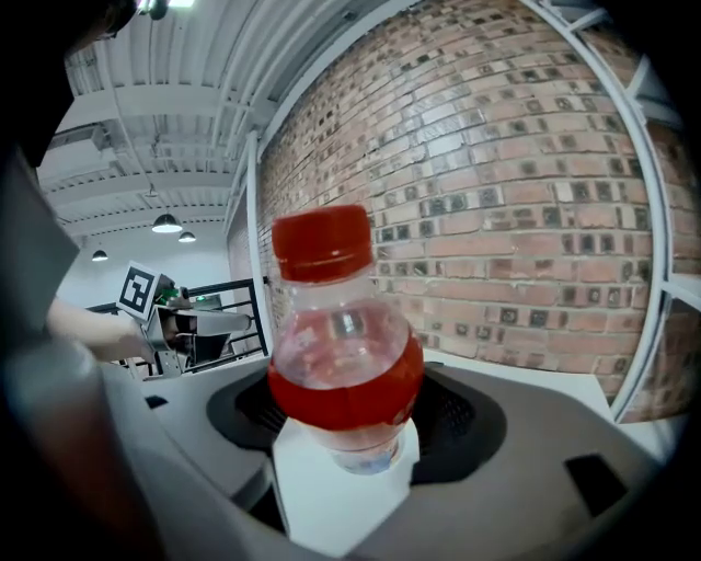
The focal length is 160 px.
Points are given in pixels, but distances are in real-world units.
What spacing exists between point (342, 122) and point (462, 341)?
41.86 inches

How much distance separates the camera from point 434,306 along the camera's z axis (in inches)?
19.27

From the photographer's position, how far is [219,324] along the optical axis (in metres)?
0.18

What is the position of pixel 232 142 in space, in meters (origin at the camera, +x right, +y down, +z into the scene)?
(-1.530, -1.744, 1.547)

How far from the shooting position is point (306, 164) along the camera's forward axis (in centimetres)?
92.4

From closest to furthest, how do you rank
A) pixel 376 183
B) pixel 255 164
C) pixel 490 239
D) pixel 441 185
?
pixel 490 239 → pixel 441 185 → pixel 376 183 → pixel 255 164

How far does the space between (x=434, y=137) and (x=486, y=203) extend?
265mm

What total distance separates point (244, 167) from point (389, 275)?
9.715ft

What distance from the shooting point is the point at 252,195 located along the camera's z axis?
148.4 centimetres

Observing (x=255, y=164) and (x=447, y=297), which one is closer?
(x=447, y=297)

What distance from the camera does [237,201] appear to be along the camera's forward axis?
10.305 feet

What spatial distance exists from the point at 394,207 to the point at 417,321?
0.40 meters

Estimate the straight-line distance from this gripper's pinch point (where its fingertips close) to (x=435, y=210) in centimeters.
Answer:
49.7

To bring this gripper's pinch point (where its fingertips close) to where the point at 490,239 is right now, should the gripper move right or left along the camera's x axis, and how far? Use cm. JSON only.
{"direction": "right", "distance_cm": 37.4}

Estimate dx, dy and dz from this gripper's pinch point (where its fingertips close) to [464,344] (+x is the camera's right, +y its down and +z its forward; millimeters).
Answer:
(359, 157, 319)

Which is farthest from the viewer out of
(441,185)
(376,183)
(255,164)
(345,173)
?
(255,164)

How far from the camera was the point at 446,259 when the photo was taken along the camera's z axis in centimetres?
44.6

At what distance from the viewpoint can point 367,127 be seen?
0.56m

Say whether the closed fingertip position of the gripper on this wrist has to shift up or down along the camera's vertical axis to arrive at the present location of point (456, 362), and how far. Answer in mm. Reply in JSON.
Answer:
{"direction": "down", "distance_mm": 211}

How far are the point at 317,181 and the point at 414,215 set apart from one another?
631mm

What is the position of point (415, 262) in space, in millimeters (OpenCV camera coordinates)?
(215, -44, 519)

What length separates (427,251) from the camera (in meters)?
0.48

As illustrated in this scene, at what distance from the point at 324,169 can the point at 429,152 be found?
0.57 meters

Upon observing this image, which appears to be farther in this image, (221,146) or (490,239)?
(221,146)

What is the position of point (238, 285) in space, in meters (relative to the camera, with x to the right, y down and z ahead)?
(-1.196, 0.102, 1.587)

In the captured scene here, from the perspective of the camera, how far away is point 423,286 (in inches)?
20.09

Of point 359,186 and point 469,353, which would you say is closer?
point 469,353
